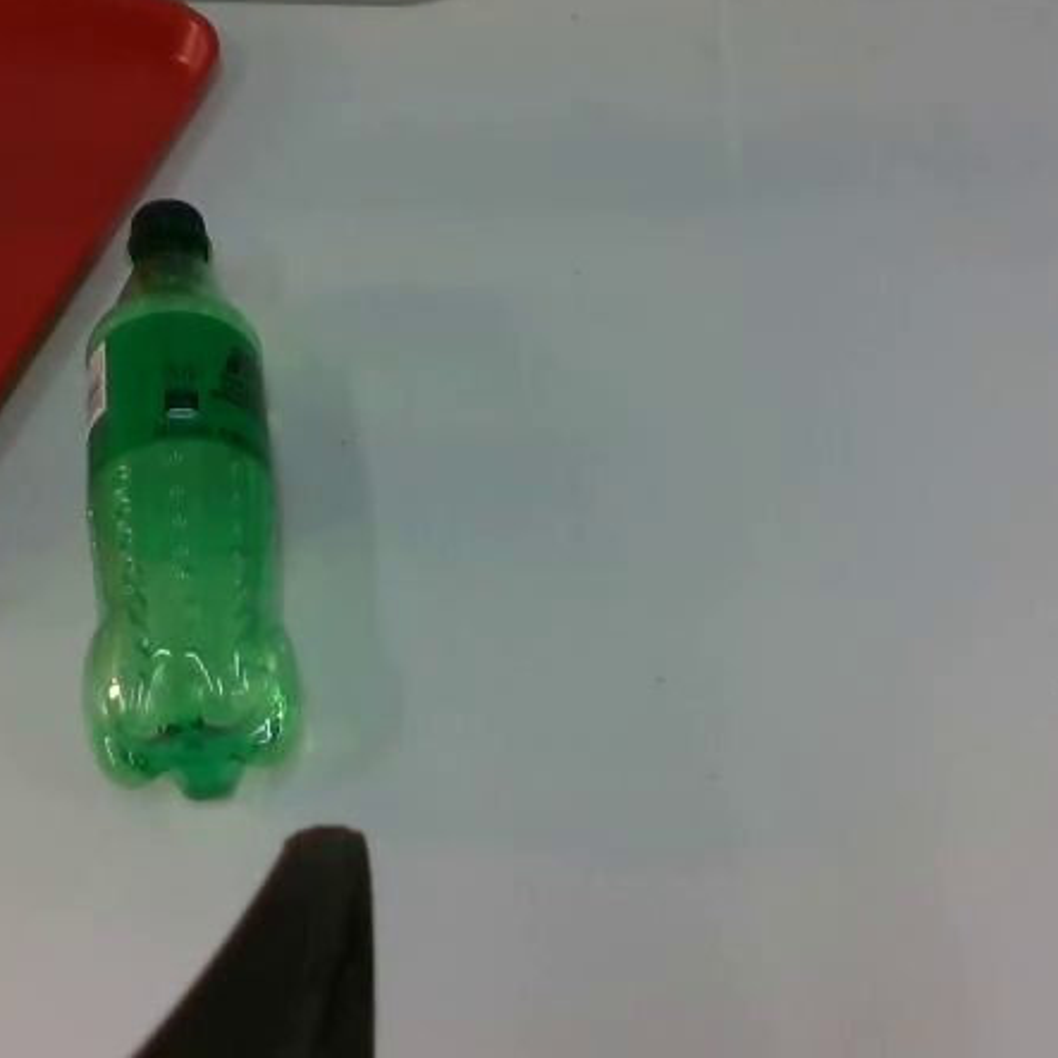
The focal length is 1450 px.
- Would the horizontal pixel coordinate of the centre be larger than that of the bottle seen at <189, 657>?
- Yes.
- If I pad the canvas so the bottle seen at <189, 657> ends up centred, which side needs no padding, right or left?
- Right.
